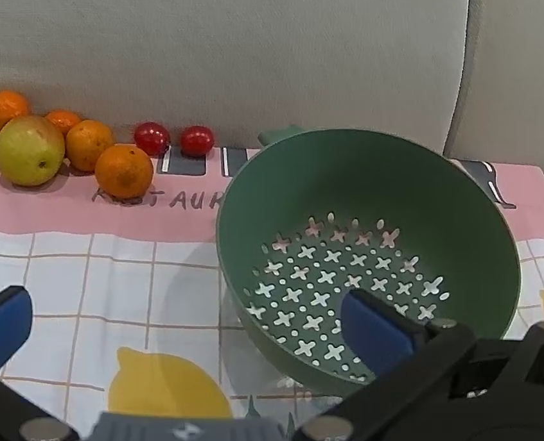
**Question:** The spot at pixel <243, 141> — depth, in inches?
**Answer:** 18 in.

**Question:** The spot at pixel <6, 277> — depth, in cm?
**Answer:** 31 cm.

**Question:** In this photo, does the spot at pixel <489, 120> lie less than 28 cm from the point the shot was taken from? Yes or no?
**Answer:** No.

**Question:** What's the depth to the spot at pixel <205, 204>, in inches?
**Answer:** 15 in.

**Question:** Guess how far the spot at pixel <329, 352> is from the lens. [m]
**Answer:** 0.31 m.

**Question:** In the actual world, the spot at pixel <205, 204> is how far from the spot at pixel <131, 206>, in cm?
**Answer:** 6 cm.

